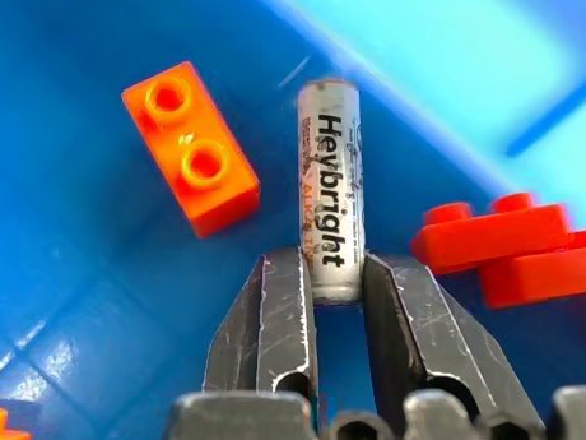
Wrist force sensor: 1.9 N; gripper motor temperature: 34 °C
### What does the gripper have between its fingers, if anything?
A worn cylindrical battery

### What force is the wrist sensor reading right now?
The wrist force sensor is reading 1.9 N.

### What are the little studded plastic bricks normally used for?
They are toys that click together for building things.

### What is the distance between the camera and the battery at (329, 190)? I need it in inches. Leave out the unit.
4.1

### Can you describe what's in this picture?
A dark, scuffed gripper is closed around the end of a worn, light-coloured battery on a blue surface, with orange and red toy bricks nearby.

